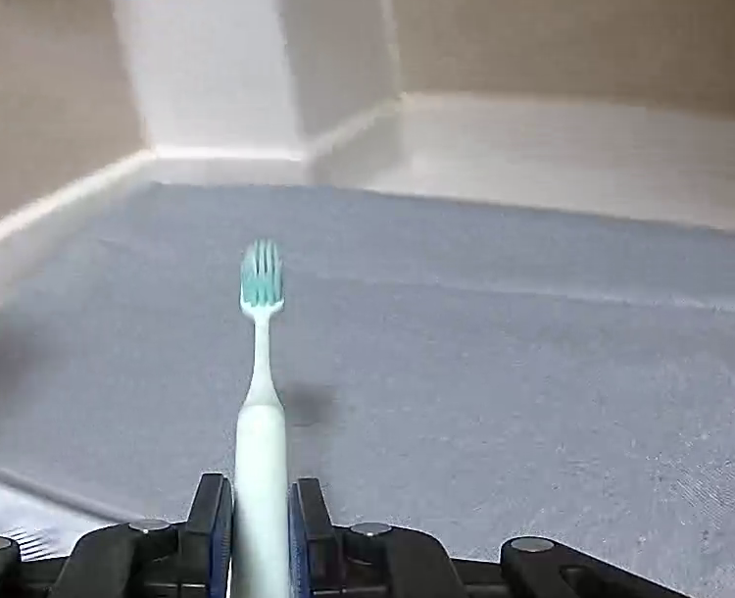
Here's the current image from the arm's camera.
### What is the depth value of pixel 108,124?
A. 20.5 inches
B. 36.7 inches
A. 20.5 inches

### Work out how far the mat @ 562,373 is from the camera's viewpoint.
A. 12.0 inches
B. 54.8 inches
C. 25.7 inches
D. 5.6 inches
A. 12.0 inches

### Measure the straight-line distance from the mat @ 562,373 to pixel 203,4.
A. 6.4 inches
B. 30.2 inches
C. 2.9 inches
D. 13.9 inches
D. 13.9 inches

